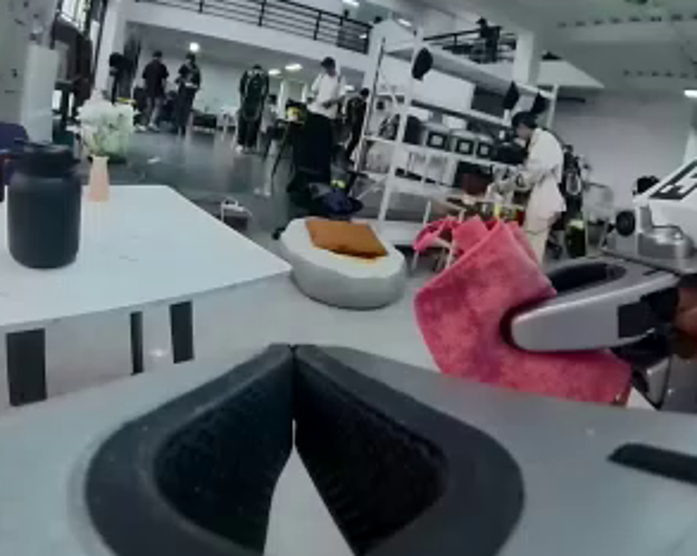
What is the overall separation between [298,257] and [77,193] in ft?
6.095

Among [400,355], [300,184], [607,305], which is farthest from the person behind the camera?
[300,184]

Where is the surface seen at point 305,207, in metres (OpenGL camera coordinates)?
(-0.361, 0.591, -3.025)

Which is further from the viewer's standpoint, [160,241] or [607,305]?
[160,241]

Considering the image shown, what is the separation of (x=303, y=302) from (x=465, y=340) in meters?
2.189

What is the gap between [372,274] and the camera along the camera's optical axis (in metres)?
2.385

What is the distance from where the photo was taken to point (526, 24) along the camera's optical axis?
11.340 feet

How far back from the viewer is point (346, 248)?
252.2 cm

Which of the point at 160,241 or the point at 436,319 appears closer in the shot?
the point at 436,319

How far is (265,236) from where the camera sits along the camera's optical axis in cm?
300.5

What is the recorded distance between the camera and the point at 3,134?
1.184m

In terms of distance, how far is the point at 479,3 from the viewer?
10.233ft

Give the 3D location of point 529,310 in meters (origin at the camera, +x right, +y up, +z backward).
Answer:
(0.102, -0.022, -0.205)

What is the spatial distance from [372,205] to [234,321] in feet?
5.957

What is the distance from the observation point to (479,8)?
3160 millimetres

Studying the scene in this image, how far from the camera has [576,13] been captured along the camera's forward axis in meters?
3.088

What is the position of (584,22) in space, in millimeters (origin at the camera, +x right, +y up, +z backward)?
(3029, 2822, -3306)

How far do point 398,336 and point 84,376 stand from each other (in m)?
1.676

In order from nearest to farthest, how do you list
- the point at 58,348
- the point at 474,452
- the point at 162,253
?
the point at 474,452 → the point at 162,253 → the point at 58,348

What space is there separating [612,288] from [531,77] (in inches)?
191.46

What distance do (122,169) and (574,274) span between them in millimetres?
3696

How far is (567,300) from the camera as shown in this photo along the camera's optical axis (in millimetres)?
199

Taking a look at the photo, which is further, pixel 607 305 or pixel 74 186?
pixel 74 186
